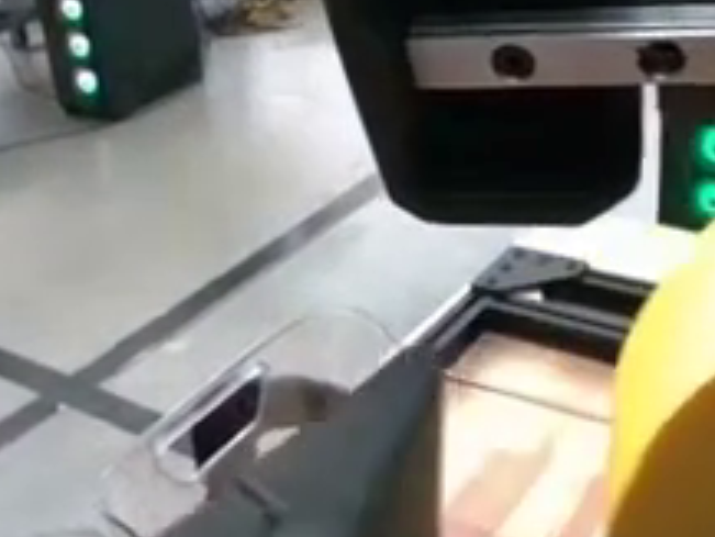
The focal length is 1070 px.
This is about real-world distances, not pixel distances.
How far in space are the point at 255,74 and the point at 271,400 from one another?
3.70 metres

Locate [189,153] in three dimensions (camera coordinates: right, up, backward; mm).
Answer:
(-531, 376, -3546)

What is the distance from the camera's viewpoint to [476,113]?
0.542 ft

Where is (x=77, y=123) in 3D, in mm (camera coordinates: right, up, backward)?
(-959, 508, -3847)

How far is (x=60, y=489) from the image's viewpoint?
2.06m

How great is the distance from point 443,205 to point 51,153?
142.28 inches

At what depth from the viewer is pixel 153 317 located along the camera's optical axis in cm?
261.2

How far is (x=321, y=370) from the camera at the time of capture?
0.66 meters

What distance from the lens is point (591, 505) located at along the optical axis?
1.838ft

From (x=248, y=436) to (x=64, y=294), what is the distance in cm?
223.6

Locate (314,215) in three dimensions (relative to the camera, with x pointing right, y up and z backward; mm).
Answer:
(-111, 151, -3067)

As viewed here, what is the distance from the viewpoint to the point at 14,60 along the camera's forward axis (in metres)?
4.48

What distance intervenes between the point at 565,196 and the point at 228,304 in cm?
250.7

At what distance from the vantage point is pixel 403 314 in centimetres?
252.3

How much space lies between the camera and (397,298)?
8.565 feet

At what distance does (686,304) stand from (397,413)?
0.085 feet

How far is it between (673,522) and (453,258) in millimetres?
2692

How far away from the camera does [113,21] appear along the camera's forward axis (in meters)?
3.77
